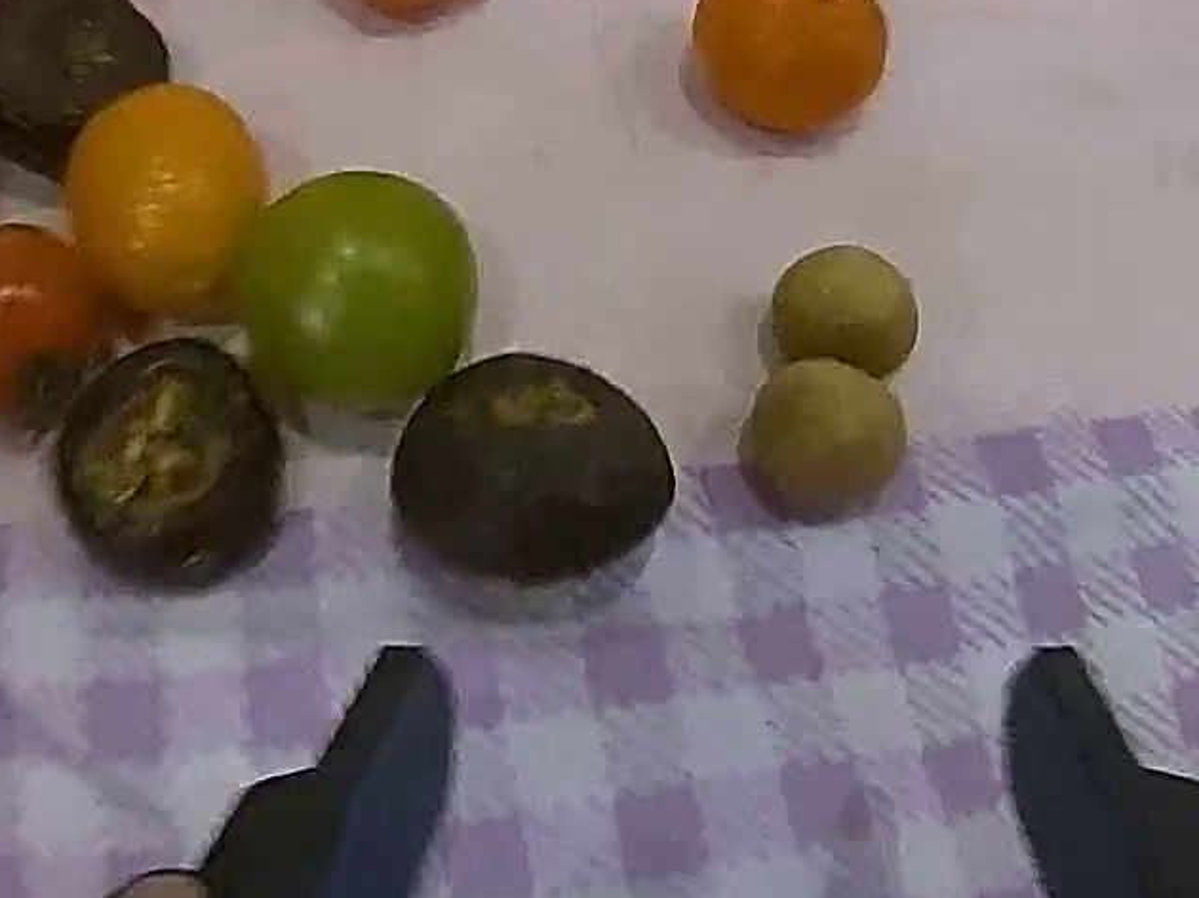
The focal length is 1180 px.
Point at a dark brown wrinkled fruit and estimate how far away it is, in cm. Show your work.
Location: (526, 470)
Edges: (398, 441), (671, 503)
Size in pixels = sqrt((671 - 398)^2 + (503 - 441)^2) = 280 px
True size ≈ 4.0 cm
Depth = focal length * true size / size in pixels = 1180 * 4.0 / 280 = 16.9 cm
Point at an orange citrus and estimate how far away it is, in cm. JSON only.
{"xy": [166, 179], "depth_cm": 16.2}
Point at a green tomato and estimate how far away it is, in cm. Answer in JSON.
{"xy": [356, 273], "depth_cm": 16.0}
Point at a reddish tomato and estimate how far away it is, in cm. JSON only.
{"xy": [18, 316], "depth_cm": 15.2}
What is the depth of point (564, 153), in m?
0.22
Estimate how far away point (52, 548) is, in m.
0.16
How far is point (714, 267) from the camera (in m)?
0.21
